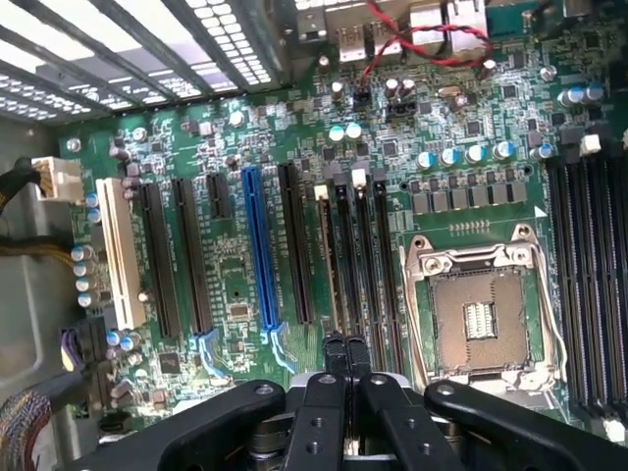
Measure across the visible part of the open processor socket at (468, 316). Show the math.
Real span ≈ 7.8 cm
Edges: (409, 323), (551, 307)
Apparent span = √((551 − 409)² + (323 − 307)²) = 143 px
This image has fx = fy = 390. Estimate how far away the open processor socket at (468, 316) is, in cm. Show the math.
Distance = focal length × real span ÷ apparent span = 390 × 7.8 ÷ 143 = 21.3 cm
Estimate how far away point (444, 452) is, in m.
0.074
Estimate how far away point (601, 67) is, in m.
0.202
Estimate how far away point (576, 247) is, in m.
0.206
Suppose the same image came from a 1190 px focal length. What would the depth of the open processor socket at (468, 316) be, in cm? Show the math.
Distance = focal length × real span ÷ apparent span = 1190 × 7.8 ÷ 143 = 64.9 cm
